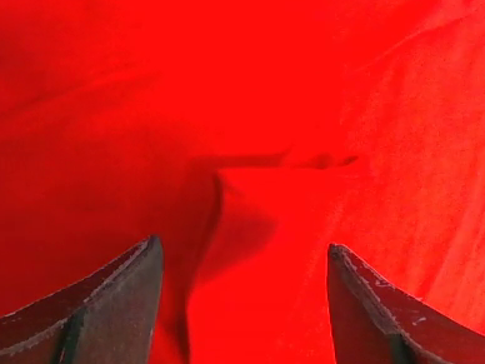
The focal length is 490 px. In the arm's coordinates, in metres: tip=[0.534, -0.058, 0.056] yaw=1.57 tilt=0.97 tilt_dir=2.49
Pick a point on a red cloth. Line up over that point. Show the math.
Red cloth: pixel (255, 78)
Going straight down, the gripper lands at: (186, 232)
Offset right in the picture ≈ 0.025 m
Offset up in the picture ≈ 0.054 m
Picture right, in the arm's axes = (cos(yaw), sin(yaw)) = (cos(1.57), sin(1.57)) = (0.001, 1.000)
Picture up, in the arm's axes = (-sin(yaw), cos(yaw)) = (-1.000, 0.001)
Move = offset right × picture right + offset up × picture up = 0.025 × (0.001, 1.000) + 0.054 × (-1.000, 0.001) = (-0.054, 0.025) m
Target = tip + move = (0.534, -0.058) + (-0.054, 0.025) = (0.480, -0.033) m
Distance to move = √((-0.054)² + 0.025²) = 0.060 m
Lined up before moving (within 0.02 m)? 0.060 ≥ 0.02, so no
